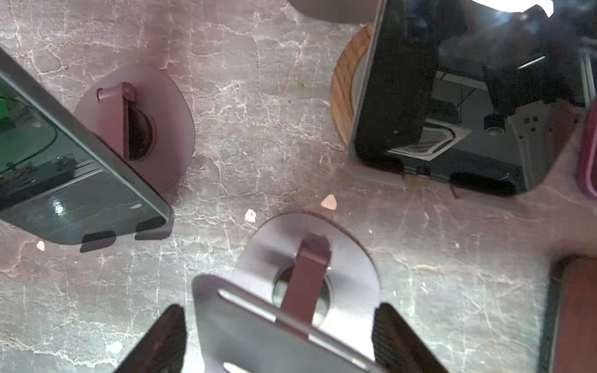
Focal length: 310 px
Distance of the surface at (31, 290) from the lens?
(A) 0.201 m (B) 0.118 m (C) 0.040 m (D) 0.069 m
A

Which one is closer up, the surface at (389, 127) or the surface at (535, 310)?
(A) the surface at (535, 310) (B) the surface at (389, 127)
B

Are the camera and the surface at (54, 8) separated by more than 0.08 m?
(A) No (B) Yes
B

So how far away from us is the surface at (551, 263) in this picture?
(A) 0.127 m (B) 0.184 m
B

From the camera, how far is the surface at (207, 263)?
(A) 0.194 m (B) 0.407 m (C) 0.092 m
A

